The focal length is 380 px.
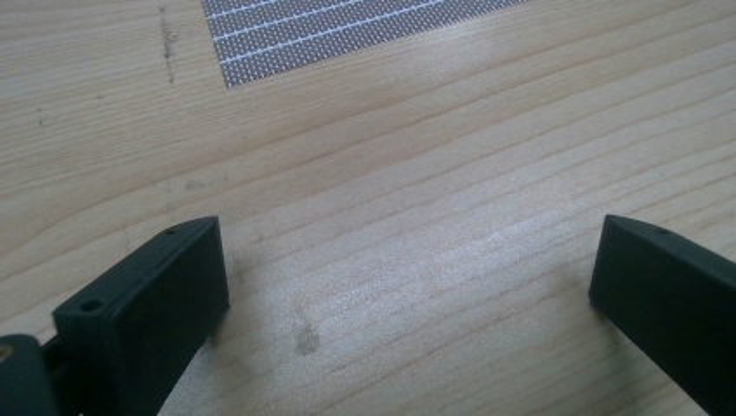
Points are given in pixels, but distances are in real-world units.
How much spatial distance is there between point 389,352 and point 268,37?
119mm

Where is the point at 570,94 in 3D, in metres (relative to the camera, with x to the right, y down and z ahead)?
(0.069, -0.039, 0.129)

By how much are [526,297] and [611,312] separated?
2.0 centimetres

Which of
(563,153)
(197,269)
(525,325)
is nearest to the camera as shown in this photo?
(197,269)

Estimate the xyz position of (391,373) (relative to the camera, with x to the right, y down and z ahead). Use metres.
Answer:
(0.006, 0.041, 0.093)

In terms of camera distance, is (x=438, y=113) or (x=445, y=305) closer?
(x=445, y=305)

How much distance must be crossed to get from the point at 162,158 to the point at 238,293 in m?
0.053

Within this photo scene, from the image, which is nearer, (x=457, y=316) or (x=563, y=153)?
(x=457, y=316)

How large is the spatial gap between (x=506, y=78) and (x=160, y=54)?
126 millimetres

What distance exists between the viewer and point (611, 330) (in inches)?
3.82

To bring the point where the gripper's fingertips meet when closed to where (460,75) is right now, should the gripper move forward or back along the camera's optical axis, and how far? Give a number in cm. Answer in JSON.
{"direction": "forward", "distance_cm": 1.9}

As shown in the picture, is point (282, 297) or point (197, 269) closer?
point (197, 269)

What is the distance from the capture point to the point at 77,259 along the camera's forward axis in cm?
10.6

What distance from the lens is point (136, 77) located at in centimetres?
13.4

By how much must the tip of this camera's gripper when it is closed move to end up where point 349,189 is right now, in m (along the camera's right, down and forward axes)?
(-0.015, -0.013, 0.001)

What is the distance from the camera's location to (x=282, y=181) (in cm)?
11.6

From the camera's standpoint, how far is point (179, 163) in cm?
11.9

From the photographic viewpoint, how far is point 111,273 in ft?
0.205

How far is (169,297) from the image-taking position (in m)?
0.066

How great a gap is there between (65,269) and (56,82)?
0.073 metres

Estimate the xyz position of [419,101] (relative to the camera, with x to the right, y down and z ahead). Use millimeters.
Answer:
(17, -36, 128)

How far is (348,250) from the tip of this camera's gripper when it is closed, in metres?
0.018

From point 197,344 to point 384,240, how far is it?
0.176 ft

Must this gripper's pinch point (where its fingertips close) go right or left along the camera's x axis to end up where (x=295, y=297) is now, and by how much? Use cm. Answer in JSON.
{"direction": "left", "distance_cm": 2.9}

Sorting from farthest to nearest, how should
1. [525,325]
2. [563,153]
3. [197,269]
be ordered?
[563,153] > [525,325] > [197,269]

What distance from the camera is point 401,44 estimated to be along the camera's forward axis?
13.9 cm

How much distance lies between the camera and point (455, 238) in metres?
0.108
